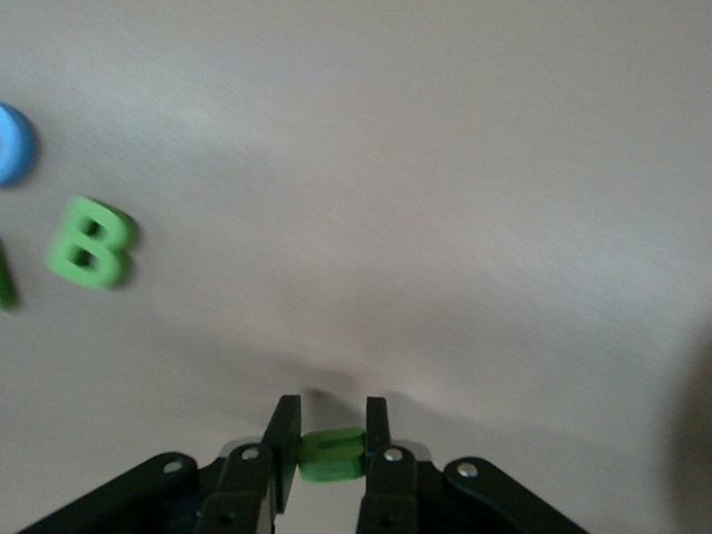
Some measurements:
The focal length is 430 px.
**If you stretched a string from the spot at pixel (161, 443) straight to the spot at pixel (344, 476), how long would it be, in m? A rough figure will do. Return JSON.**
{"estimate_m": 0.08}

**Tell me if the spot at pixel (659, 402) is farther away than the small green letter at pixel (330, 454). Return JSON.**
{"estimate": true}

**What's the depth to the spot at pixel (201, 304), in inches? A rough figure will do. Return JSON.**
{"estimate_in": 7}

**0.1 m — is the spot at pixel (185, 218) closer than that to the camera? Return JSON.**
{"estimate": false}

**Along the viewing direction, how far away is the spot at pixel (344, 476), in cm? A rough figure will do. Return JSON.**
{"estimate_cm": 14}

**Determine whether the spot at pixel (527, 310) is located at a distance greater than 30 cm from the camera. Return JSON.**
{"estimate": false}

